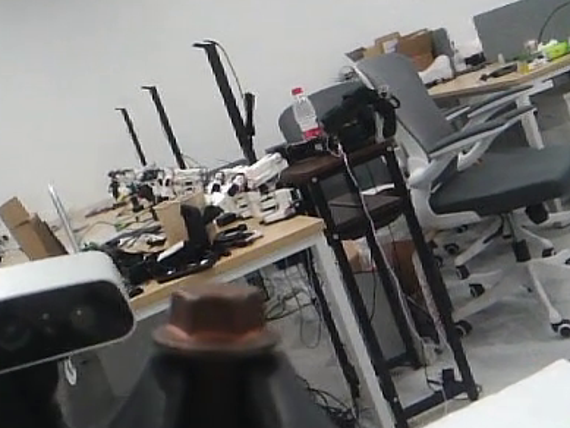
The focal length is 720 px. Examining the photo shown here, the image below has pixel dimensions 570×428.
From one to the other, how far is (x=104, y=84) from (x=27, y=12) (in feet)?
2.08

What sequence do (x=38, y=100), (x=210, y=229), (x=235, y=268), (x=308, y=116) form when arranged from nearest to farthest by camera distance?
(x=235, y=268) → (x=210, y=229) → (x=308, y=116) → (x=38, y=100)

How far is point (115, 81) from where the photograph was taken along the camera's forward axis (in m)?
4.40

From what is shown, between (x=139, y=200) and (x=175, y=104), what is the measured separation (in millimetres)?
1145

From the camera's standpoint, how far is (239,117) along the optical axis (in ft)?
7.02

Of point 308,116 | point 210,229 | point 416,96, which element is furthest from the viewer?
point 416,96

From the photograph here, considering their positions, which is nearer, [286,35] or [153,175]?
[153,175]

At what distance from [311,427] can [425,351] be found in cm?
256.9

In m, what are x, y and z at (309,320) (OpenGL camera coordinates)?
(0.111, -0.485, -3.311)

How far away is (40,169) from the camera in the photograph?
4.36m

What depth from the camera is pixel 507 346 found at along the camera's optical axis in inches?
99.36

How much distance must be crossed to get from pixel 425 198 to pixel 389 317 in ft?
1.43

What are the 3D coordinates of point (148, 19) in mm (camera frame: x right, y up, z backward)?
(-848, 1212, -4414)

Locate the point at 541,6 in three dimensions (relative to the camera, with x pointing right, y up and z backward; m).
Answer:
(1.260, 1.028, -3.720)

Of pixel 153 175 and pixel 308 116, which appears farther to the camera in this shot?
pixel 153 175

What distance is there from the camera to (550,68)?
10.907 feet

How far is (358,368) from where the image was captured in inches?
80.18

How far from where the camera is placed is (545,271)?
2832 mm

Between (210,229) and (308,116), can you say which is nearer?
(210,229)

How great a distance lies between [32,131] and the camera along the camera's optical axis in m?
4.33

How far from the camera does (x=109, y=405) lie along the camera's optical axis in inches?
123.16

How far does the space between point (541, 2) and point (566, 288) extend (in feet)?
5.30

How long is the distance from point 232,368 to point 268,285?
11.333 feet
